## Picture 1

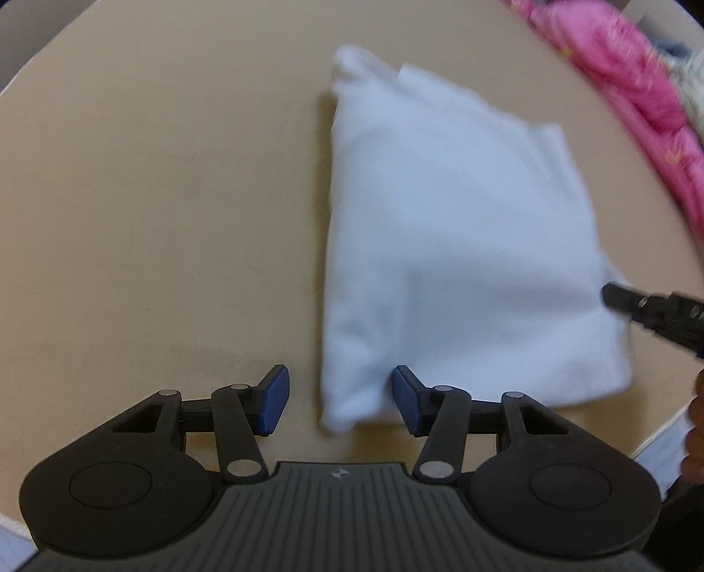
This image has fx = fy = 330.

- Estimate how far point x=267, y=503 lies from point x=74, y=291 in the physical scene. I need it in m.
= 0.187
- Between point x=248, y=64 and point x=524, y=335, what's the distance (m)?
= 0.302
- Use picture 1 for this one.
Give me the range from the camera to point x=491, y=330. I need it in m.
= 0.167
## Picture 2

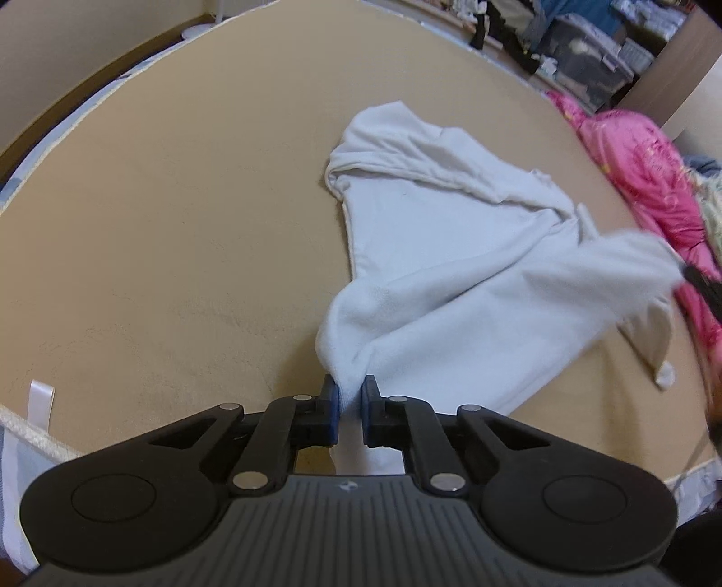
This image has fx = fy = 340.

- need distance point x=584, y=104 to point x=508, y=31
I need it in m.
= 0.741
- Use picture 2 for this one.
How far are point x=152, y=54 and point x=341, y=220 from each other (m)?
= 1.925
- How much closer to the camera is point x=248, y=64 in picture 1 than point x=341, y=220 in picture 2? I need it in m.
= 0.087
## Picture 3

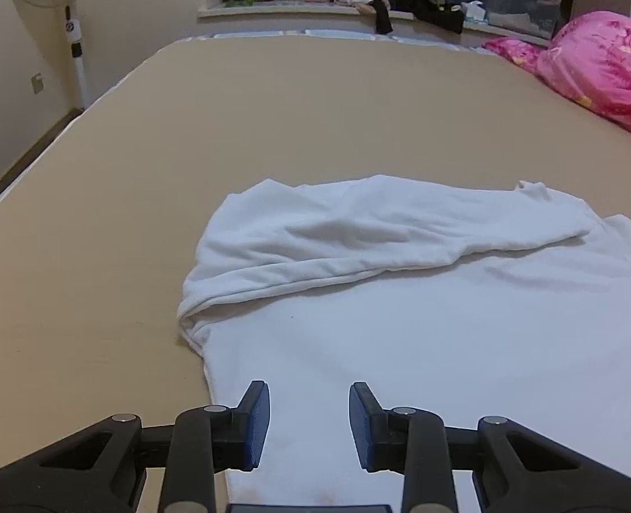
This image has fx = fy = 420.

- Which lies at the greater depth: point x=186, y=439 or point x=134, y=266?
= point x=134, y=266
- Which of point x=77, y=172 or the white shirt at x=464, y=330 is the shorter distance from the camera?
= white shirt at x=464, y=330
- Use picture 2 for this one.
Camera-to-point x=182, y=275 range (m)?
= 0.233
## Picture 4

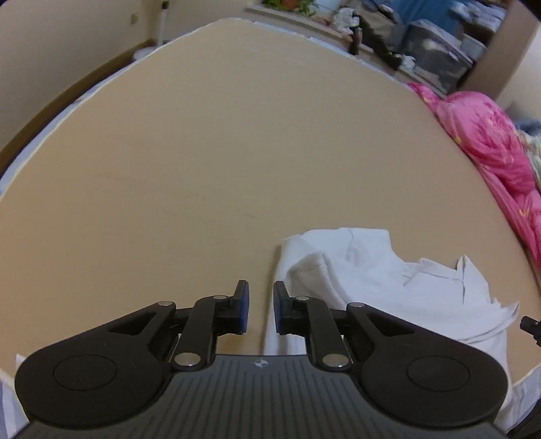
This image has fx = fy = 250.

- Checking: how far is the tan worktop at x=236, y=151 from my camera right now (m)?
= 0.356
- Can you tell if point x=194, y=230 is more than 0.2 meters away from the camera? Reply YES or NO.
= YES
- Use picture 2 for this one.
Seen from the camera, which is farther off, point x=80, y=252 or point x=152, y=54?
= point x=152, y=54
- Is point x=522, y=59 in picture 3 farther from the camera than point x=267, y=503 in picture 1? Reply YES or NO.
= YES
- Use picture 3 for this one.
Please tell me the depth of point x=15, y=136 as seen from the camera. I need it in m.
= 1.569
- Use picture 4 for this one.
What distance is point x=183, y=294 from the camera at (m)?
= 0.216
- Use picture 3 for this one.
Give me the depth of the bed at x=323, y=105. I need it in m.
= 0.750
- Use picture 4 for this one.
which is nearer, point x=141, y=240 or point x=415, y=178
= point x=141, y=240
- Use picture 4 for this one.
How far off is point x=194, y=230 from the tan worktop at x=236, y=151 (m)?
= 0.151
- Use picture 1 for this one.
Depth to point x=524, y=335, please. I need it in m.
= 0.172
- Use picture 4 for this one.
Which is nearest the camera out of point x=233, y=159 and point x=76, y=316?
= point x=76, y=316
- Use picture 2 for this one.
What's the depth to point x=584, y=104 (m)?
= 1.658
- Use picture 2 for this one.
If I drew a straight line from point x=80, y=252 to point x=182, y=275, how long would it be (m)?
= 0.100
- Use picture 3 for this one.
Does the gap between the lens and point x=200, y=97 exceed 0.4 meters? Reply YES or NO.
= YES
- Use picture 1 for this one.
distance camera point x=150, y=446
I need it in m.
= 0.061
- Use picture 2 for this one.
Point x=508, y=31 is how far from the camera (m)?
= 1.483
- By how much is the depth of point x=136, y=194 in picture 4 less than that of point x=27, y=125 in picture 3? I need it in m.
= 1.383
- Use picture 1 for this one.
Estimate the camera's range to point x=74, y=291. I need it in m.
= 0.152
